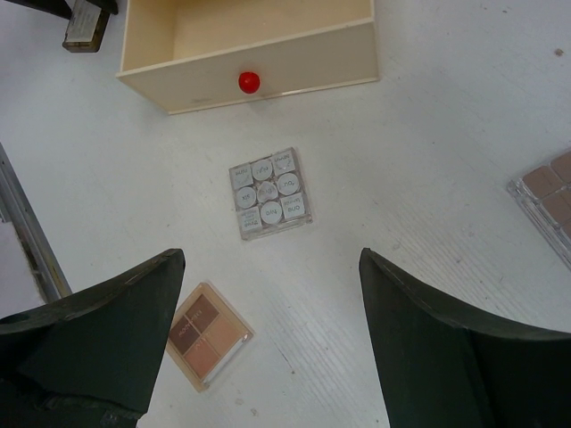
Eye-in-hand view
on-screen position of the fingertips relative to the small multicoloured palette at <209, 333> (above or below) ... above
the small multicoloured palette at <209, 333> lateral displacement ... 2.4 inches left
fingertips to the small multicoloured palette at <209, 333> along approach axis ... 1.4 inches
